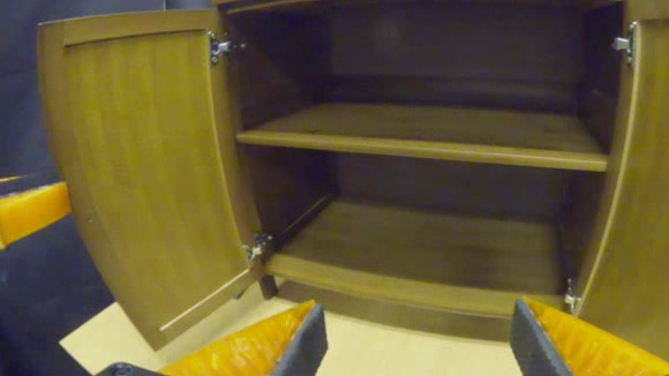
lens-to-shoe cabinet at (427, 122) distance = 0.522 meters
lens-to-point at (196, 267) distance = 0.537 meters
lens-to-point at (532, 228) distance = 0.659 meters
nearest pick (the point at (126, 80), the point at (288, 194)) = The point at (126, 80)
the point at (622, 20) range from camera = 0.263 meters
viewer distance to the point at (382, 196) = 0.823 meters
